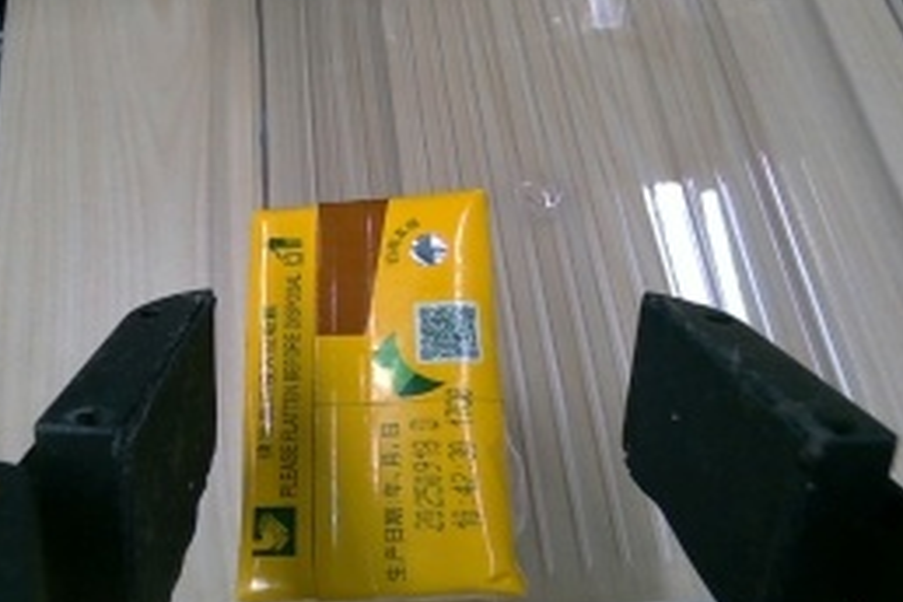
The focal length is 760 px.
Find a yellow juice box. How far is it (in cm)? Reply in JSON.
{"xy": [372, 453], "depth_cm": 11.0}
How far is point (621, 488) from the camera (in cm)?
21.3
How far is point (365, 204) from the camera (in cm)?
12.8
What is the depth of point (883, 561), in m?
0.066
